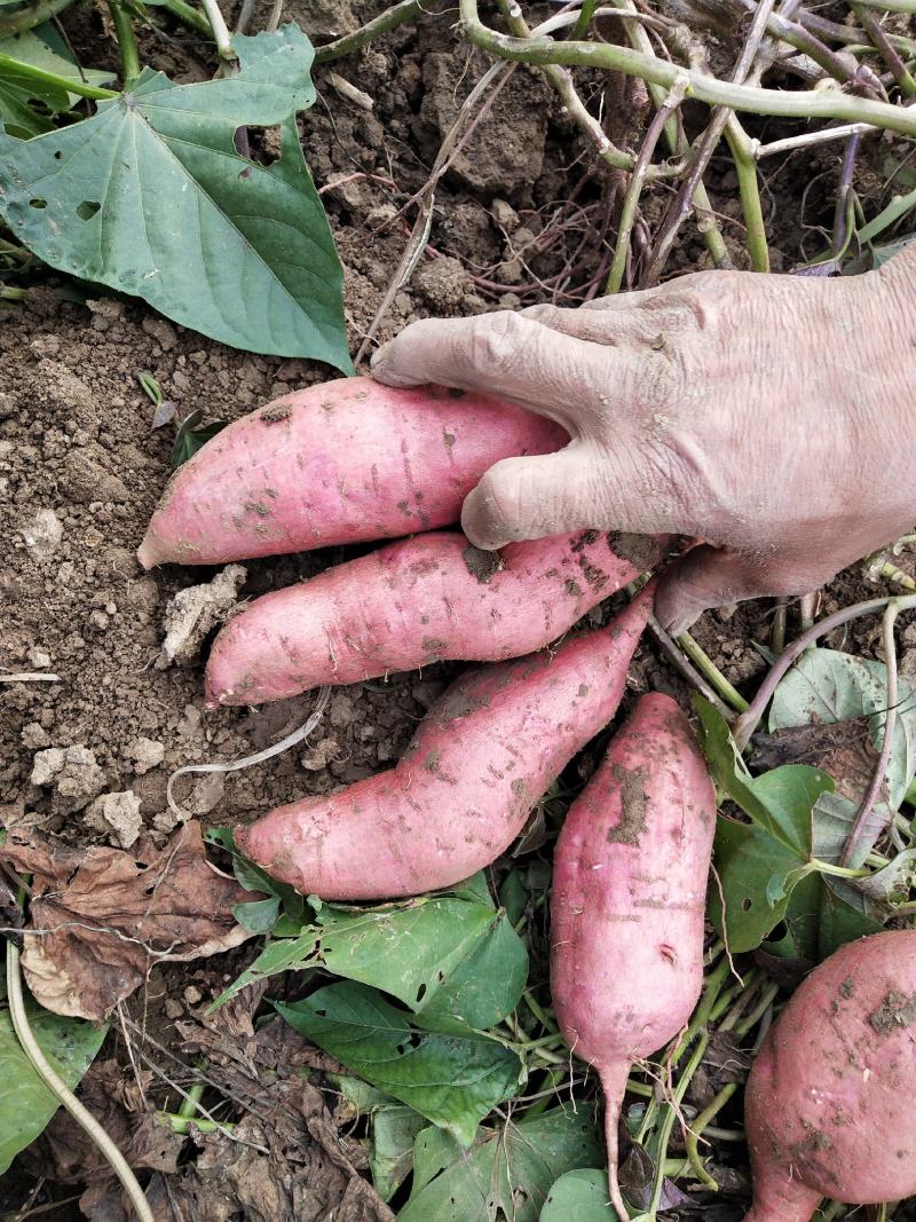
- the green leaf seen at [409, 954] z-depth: 15 inches
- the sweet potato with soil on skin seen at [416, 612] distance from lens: 15 inches
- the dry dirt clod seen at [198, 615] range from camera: 15 inches
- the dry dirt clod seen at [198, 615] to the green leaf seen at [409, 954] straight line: 5 inches
